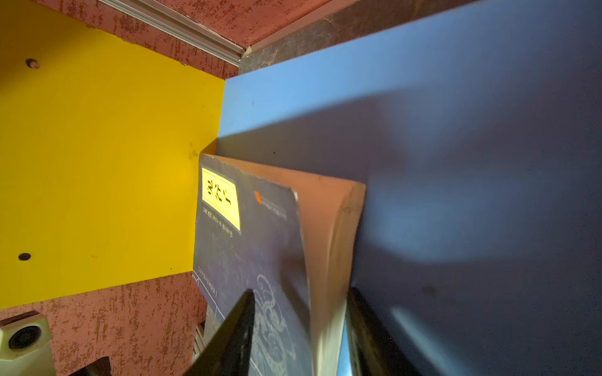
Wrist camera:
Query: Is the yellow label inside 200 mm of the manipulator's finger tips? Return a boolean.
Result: True
